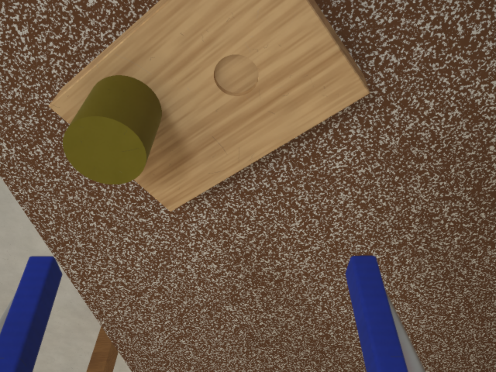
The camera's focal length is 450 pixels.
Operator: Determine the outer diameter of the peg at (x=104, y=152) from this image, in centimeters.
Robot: 3.4
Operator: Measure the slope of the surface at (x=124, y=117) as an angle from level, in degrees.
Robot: 90
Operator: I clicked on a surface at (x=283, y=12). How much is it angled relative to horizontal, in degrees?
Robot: 0
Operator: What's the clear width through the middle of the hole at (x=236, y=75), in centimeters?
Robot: 1.9
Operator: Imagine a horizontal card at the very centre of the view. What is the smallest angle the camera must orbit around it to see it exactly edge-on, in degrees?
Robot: 50
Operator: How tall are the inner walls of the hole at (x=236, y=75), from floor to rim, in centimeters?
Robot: 0.3
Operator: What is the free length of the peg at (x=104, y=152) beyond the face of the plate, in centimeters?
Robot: 3.5
